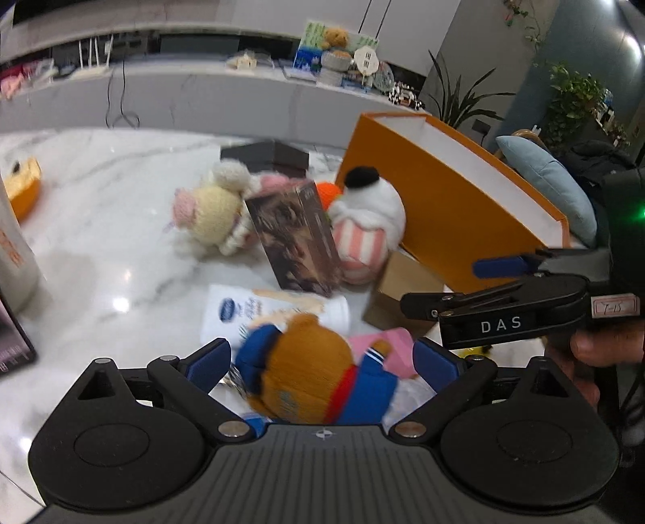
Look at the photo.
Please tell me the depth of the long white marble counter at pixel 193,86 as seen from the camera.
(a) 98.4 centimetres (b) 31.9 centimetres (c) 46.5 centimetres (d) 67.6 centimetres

(a) 98.4 centimetres

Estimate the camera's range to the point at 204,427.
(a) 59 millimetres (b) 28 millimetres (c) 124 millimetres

(a) 59 millimetres

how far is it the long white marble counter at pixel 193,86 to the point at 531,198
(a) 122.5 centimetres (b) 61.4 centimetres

(a) 122.5 centimetres

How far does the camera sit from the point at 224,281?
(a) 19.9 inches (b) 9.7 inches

(b) 9.7 inches

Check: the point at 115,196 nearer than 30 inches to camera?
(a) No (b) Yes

(b) Yes

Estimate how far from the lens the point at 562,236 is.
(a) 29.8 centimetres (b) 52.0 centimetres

(a) 29.8 centimetres

